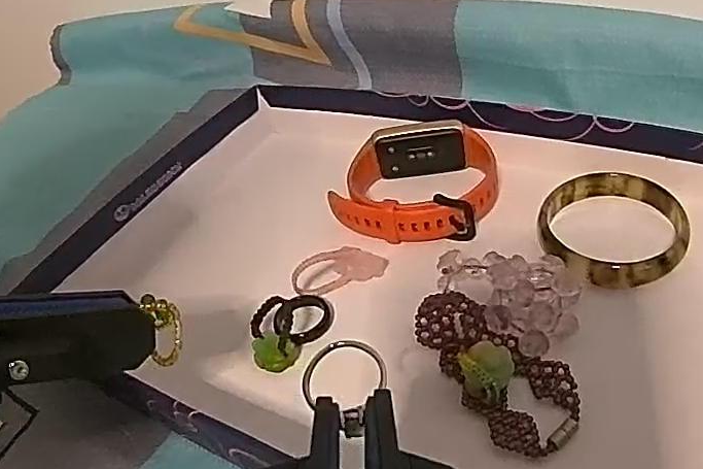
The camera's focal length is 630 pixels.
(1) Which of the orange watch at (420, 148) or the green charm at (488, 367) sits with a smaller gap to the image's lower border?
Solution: the green charm
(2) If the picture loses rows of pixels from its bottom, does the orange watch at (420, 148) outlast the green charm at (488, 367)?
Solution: yes
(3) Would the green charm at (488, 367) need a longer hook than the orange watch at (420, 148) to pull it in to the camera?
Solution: no
